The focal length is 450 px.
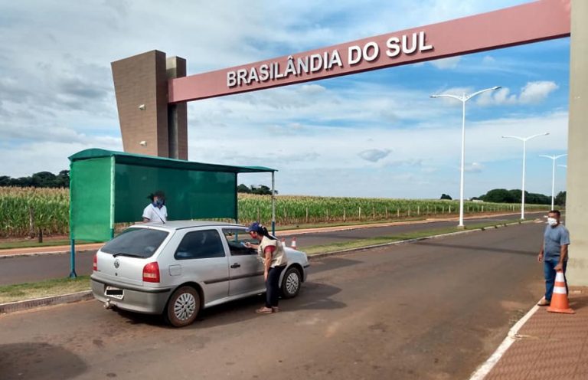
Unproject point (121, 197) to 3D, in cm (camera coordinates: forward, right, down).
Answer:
(1058, -407, 17)

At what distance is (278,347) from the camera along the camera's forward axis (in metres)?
5.65

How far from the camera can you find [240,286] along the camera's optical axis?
24.2 ft

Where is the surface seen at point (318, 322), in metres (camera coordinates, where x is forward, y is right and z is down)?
(6.86, 0.37, 2.02)

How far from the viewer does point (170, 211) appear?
12.1 metres

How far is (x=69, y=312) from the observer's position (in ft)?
23.6

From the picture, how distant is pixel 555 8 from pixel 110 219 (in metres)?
11.1

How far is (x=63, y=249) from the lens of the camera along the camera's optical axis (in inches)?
619

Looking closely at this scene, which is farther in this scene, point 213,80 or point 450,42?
point 213,80

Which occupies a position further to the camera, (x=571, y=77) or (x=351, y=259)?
(x=351, y=259)

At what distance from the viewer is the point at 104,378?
460cm

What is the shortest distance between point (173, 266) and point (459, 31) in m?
9.57

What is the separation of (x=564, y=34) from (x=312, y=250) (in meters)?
9.14

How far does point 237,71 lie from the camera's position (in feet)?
48.4

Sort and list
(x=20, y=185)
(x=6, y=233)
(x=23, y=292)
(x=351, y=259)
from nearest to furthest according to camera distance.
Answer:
(x=23, y=292), (x=351, y=259), (x=6, y=233), (x=20, y=185)

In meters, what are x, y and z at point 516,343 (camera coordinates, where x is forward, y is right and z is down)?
(5.81, 2.88, 1.99)

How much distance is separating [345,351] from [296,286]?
10.0 feet

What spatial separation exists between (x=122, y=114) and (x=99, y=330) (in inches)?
458

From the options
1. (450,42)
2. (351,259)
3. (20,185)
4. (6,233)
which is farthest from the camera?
(20,185)

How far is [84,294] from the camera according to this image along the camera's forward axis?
805cm

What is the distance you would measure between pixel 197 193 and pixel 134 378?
840 cm

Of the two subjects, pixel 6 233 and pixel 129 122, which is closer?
pixel 129 122

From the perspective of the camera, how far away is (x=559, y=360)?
515cm
